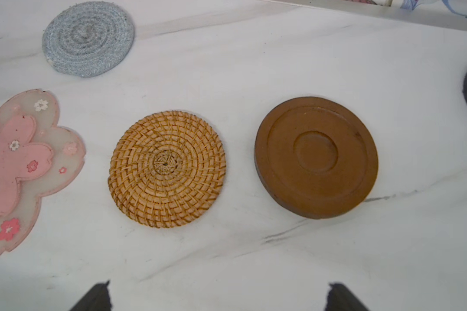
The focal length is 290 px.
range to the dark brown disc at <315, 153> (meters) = 0.27
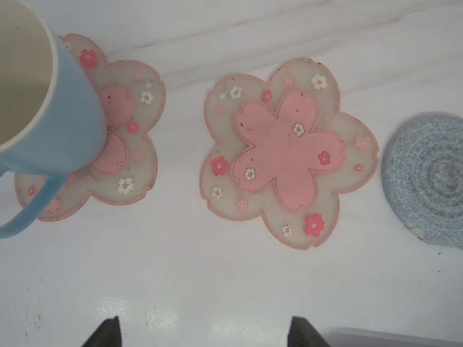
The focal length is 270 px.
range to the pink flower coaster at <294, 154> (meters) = 0.23
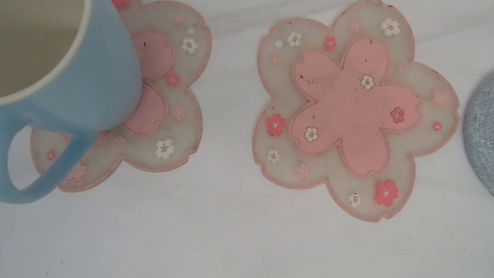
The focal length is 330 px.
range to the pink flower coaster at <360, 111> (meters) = 0.25
